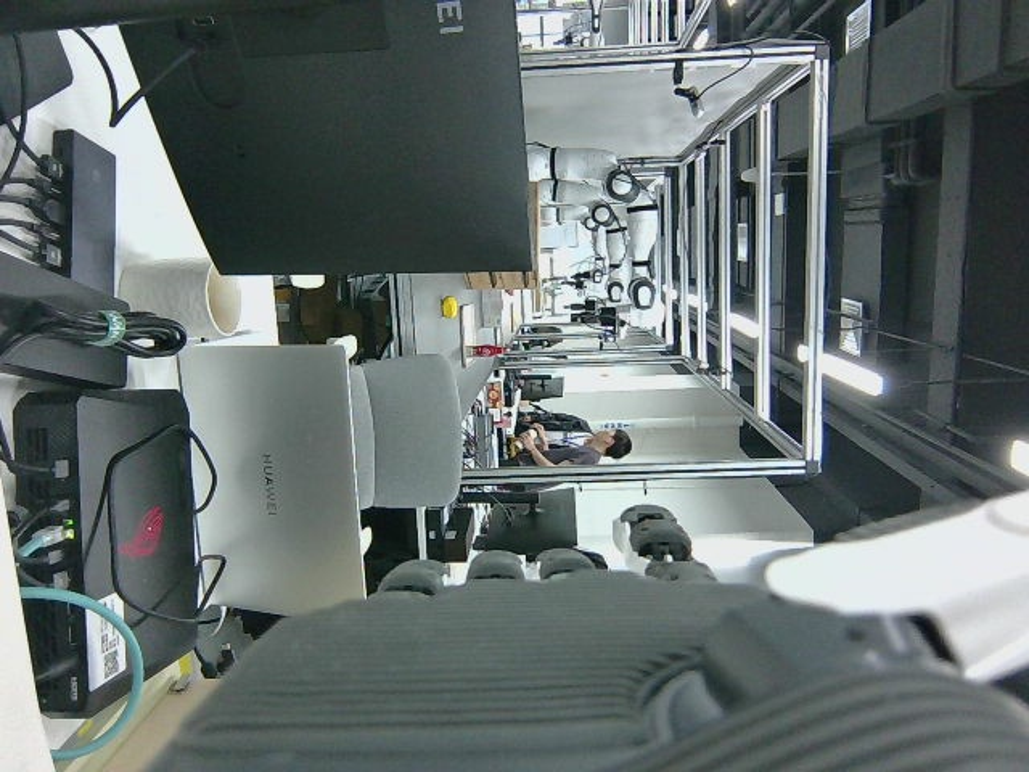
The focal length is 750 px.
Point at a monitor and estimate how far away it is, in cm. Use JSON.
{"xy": [354, 129], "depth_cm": 64.3}
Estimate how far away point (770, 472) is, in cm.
182.3
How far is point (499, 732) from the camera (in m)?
0.080
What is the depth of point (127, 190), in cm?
74.5
